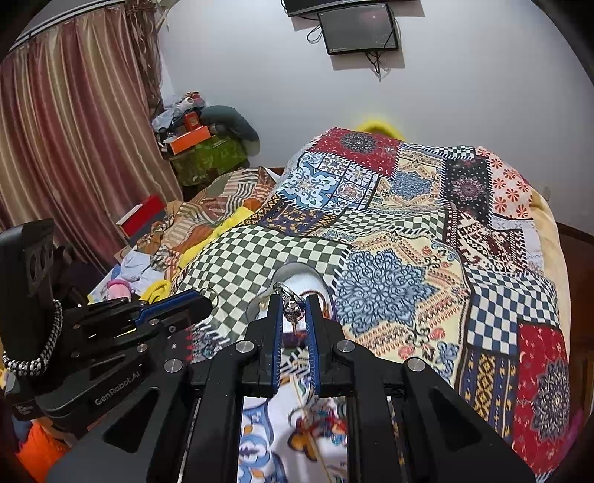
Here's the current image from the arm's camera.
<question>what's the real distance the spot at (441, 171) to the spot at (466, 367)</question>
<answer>Roughly 541 millimetres</answer>
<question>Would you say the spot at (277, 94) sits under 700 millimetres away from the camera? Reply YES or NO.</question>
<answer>NO</answer>
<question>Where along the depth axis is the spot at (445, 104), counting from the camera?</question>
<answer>Roughly 842 millimetres</answer>
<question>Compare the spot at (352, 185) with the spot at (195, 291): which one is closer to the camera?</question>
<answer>The spot at (195, 291)</answer>
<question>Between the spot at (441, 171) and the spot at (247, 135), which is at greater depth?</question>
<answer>The spot at (247, 135)</answer>
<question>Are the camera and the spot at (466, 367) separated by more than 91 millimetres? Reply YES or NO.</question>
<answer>YES</answer>
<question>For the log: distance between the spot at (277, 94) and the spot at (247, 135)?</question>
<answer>Roughly 391 millimetres</answer>
